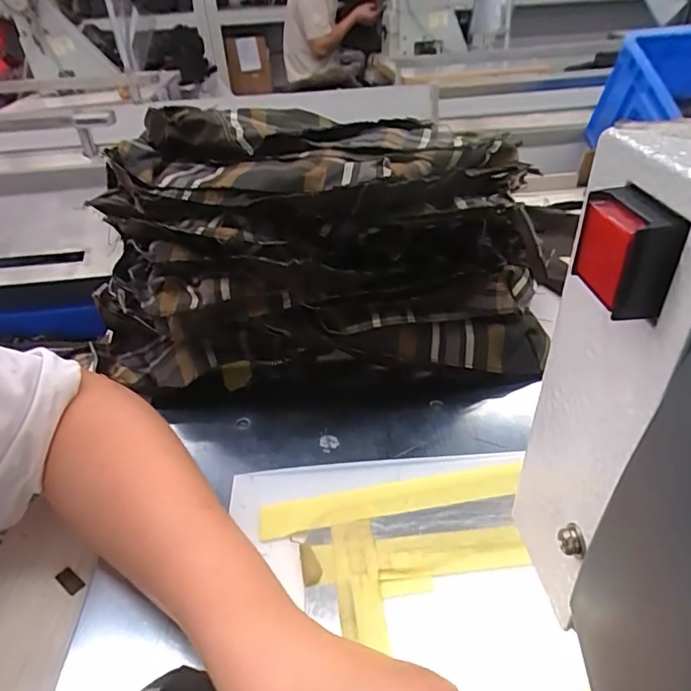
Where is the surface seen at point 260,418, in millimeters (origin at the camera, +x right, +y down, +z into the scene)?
(-66, 56, 396)

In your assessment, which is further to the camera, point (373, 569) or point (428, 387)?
point (428, 387)

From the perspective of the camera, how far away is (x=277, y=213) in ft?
1.16

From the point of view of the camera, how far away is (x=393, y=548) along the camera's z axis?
0.30 metres

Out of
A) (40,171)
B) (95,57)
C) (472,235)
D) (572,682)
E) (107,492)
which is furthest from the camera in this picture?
(95,57)

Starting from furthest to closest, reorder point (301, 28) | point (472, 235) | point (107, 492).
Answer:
point (301, 28) → point (472, 235) → point (107, 492)

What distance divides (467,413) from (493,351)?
0.188 ft

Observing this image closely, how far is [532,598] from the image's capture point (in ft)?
0.89

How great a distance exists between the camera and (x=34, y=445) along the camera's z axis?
28.4cm

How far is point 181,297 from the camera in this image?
38.4 cm

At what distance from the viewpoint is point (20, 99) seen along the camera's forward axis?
1821 mm

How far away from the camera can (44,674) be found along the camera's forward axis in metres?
0.27

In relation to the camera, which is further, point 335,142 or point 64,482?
point 335,142

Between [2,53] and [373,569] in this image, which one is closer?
[373,569]

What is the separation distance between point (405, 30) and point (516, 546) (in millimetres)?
2368

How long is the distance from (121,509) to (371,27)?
260.0cm

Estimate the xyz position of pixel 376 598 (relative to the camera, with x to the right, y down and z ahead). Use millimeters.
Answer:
(16, 135, 275)

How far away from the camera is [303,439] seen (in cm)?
37.6

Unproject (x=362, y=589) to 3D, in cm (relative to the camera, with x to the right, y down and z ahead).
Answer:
(0.9, 13.1, 27.7)

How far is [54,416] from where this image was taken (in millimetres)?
291

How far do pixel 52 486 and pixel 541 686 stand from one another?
0.28 meters

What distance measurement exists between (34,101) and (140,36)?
0.49 metres

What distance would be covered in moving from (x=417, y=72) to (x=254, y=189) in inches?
58.77
